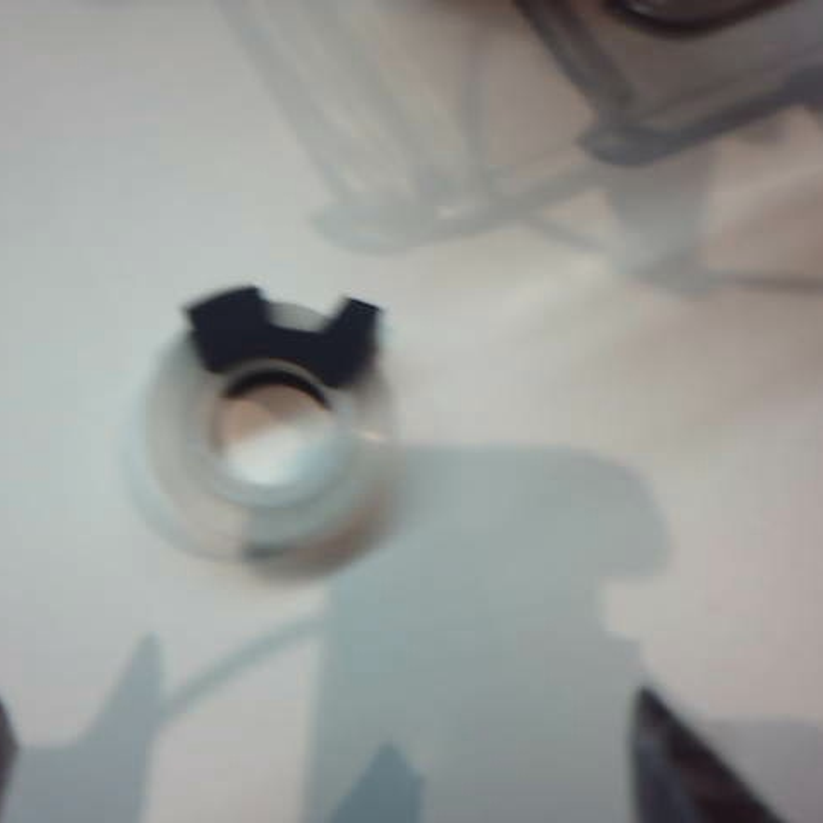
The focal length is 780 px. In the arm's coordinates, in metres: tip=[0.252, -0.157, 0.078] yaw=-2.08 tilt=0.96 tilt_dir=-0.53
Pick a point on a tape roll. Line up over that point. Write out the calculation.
Tape roll: at (268, 450)
Spot straight below the gripper: (326, 748)
Offset right in the picture ≈ -0.016 m
Offset up in the picture ≈ 0.057 m
Picture right, in the arm's axes = (cos(yaw), sin(yaw)) = (cos(-2.08), sin(-2.08)) = (-0.487, -0.873)
Picture up, in the arm's axes = (-sin(yaw), cos(yaw)) = (0.873, -0.487)
Move = offset right × picture right + offset up × picture up = -0.016 × (-0.487, -0.873) + 0.057 × (0.873, -0.487) = (0.058, -0.014) m
Target = tip + move = (0.252, -0.157) + (0.058, -0.014) = (0.310, -0.171) m
Distance to move = √(0.058² + (-0.014)²) = 0.060 m
Lined up already (within 0.02 m)? 0.060 ≥ 0.02, so no
